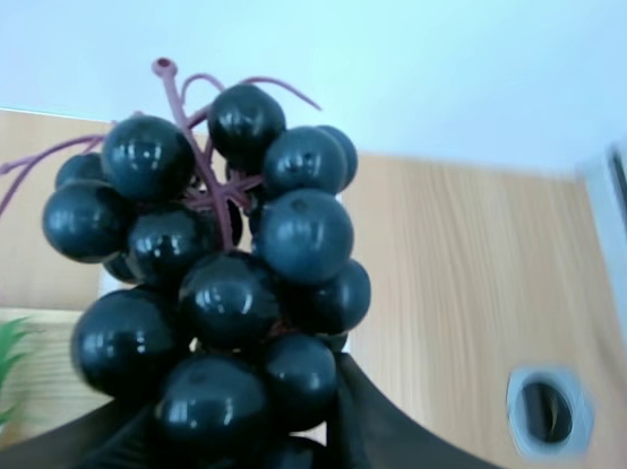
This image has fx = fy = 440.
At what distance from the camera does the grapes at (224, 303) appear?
8.9 centimeters

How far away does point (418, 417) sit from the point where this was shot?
31.9 centimeters

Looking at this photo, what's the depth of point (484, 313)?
36.3 centimeters

